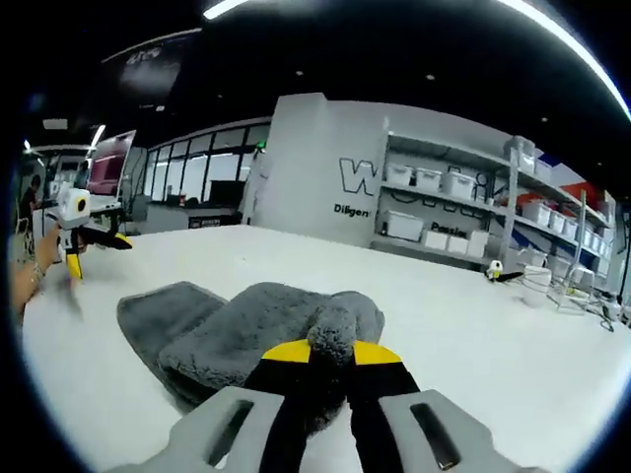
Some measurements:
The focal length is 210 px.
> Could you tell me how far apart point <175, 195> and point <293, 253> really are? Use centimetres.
233.2 centimetres
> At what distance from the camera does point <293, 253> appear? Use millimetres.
715 millimetres
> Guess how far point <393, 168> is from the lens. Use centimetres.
204.8 centimetres
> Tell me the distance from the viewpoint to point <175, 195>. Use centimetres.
206.9 centimetres
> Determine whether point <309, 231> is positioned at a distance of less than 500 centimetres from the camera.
yes
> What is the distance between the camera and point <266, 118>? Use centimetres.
320.5 centimetres
